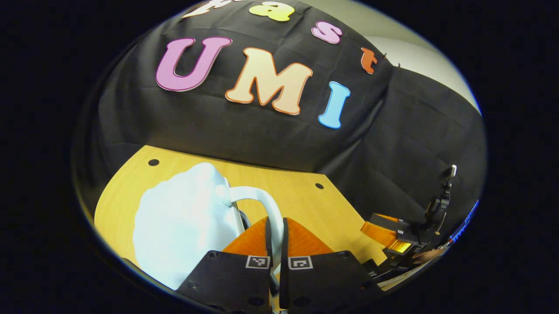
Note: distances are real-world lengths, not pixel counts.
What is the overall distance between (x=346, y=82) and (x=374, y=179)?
720mm

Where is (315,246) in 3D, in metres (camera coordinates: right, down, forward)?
(0.028, 0.074, 0.084)

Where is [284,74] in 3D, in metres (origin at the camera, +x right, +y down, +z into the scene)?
(0.021, -0.398, 0.477)

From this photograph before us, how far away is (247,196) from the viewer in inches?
6.32

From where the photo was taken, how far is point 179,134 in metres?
0.500

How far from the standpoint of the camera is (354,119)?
0.717m

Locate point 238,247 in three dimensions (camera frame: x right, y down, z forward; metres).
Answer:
(-0.029, 0.072, 0.079)

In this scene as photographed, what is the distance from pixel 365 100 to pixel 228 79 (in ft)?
2.523

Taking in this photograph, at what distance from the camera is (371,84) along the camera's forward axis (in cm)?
61.8

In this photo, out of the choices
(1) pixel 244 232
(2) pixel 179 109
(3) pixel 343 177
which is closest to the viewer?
(1) pixel 244 232

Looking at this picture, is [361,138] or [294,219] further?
[361,138]

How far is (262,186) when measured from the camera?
0.587 metres

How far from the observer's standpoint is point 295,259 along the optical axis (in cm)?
6.3

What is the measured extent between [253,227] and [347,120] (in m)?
0.797

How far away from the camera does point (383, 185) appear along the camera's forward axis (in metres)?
0.723

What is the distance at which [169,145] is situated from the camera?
0.513m

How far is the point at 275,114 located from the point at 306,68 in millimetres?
286

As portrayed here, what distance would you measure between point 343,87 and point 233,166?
2.391ft

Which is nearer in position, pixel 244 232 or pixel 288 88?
pixel 244 232

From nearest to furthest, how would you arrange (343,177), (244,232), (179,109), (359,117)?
(244,232) < (179,109) < (359,117) < (343,177)

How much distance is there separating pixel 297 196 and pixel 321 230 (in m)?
0.209

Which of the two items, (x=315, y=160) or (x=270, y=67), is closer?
(x=270, y=67)

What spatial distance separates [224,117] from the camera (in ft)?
1.701
